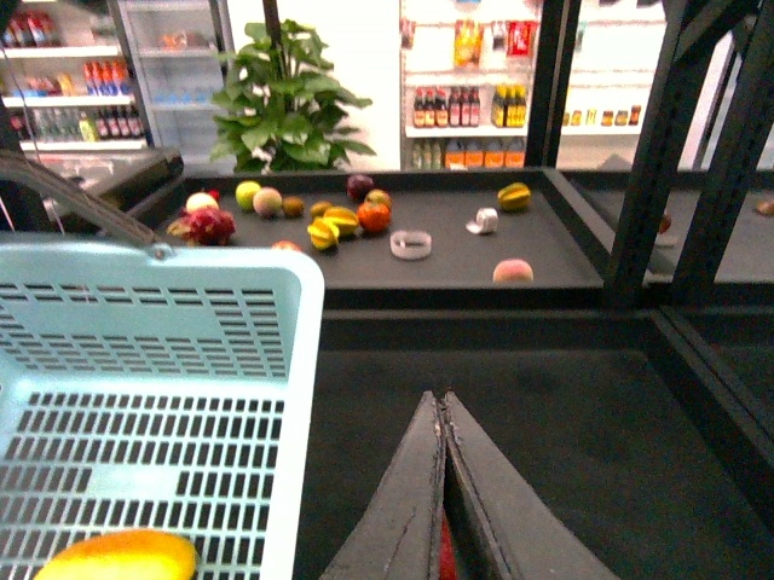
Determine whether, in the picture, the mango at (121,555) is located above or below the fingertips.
Below
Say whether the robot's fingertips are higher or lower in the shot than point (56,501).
Higher
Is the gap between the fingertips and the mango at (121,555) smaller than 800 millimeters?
Yes
